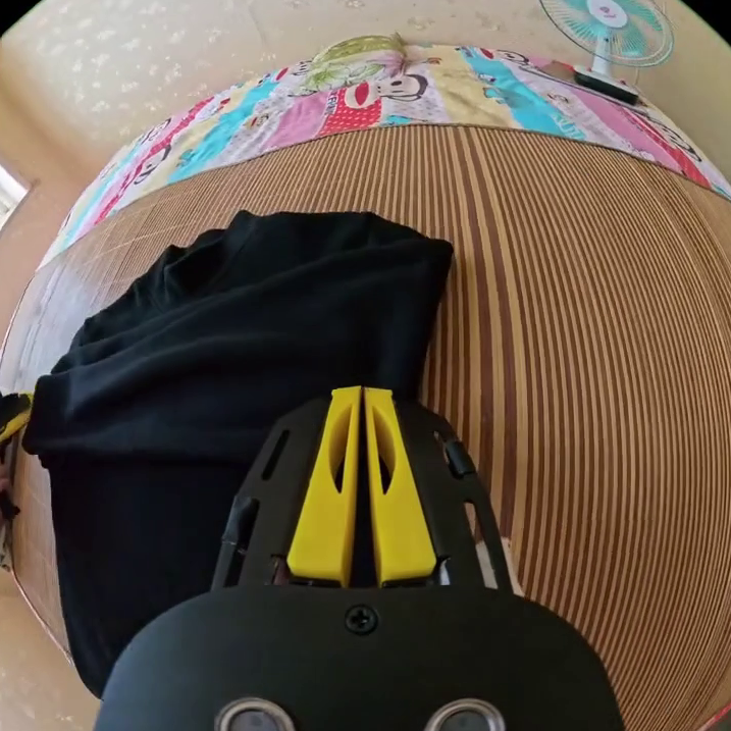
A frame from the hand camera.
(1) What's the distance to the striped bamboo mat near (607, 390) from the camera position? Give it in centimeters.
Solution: 14.7 cm
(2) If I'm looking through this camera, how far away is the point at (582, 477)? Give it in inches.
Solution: 5.1 in
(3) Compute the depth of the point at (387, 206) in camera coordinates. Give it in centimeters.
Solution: 23.1 cm
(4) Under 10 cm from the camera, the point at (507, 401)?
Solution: no
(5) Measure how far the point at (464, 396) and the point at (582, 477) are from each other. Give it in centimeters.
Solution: 8.8 cm
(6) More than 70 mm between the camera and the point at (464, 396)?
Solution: yes
